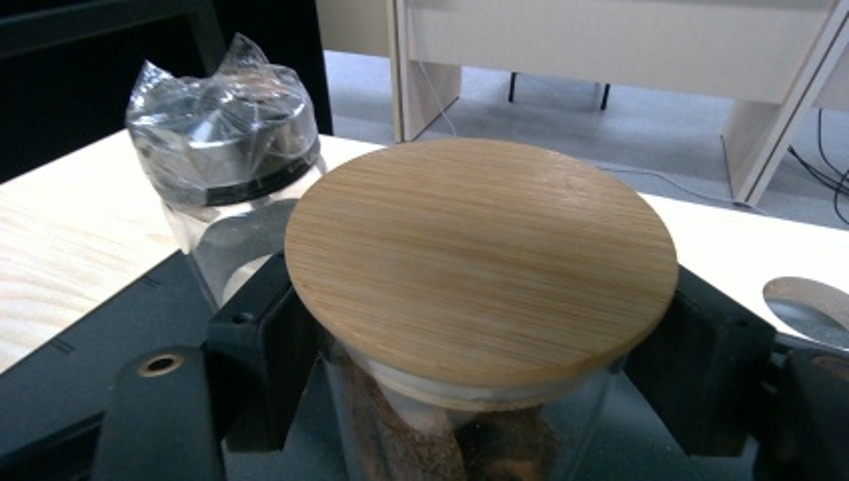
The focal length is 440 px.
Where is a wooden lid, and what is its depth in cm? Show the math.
Position in the image: (481, 261)
Opposite edges: (289, 264), (675, 264)
Size in pixels = 675 - 289 = 386 px
Physical size: about 5.3 cm
Depth = focal length * physical size / size in pixels = 440 * 5.3 / 386 = 6.0 cm
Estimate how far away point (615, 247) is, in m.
0.062
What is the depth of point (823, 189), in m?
1.409
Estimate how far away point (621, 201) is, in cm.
7.1
